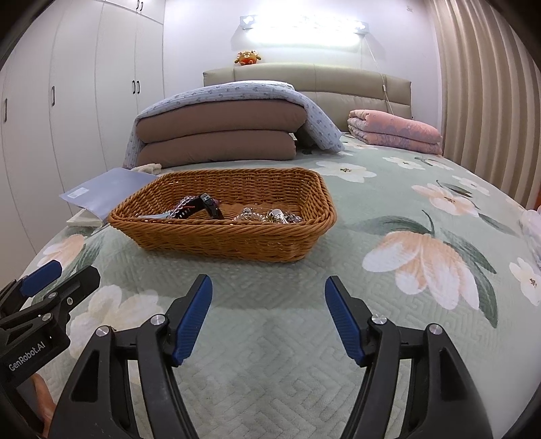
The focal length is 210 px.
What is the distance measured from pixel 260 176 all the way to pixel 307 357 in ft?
0.925

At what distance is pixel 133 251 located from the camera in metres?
0.260

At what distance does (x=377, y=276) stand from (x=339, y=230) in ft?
0.332

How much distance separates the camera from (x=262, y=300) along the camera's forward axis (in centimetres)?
19.1

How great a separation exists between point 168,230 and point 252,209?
152 mm

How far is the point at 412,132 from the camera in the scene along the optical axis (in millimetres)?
984

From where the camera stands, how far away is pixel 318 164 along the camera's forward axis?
609mm

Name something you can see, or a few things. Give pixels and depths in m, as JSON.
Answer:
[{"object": "black watch", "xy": [206, 206], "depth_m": 0.247}, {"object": "brown wicker basket", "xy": [216, 243], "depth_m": 0.221}]

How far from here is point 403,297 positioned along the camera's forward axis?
6.87 inches

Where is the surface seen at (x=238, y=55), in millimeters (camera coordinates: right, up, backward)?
(-284, 1551, -1415)

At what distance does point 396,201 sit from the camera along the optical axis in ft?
1.225

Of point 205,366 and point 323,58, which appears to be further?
point 323,58

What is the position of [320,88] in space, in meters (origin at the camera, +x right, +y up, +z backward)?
(0.423, 1.134, -1.414)

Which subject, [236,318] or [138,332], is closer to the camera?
[138,332]

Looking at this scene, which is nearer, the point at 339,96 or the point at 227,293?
the point at 227,293

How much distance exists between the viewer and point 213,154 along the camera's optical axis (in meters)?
0.670

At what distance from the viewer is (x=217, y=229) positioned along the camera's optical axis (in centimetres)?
18.9

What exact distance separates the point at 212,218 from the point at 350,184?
0.348 meters
